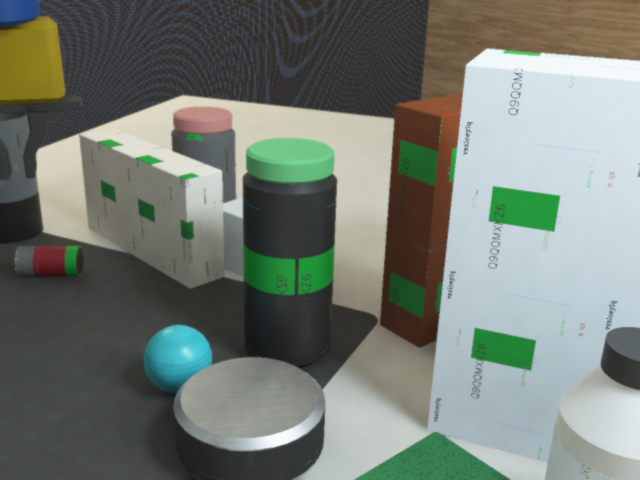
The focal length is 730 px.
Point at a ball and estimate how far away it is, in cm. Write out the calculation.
Location: (176, 357)
Opposite edges: (149, 376), (201, 335)
Size in the image = sqrt((201 - 149)^2 + (376 - 335)^2) = 66 px
Physical size ≈ 4.1 cm
Distance = focal length * physical size / size in the image = 730 * 4.1 / 66 = 45.3 cm
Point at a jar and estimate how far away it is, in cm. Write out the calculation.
Location: (288, 249)
Opposite edges: (243, 253), (333, 253)
Size in the image = 333 - 243 = 90 px
Physical size ≈ 5.8 cm
Distance = focal length * physical size / size in the image = 730 * 5.8 / 90 = 47.0 cm
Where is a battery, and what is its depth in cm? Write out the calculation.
Location: (49, 261)
Opposite edges: (14, 261), (83, 261)
Size in the image = 83 - 14 = 69 px
Physical size ≈ 5.4 cm
Distance = focal length * physical size / size in the image = 730 * 5.4 / 69 = 57.1 cm
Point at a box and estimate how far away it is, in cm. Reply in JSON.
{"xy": [155, 205], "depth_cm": 60.7}
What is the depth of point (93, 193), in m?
0.686
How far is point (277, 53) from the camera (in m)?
3.944
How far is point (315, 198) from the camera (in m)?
0.447
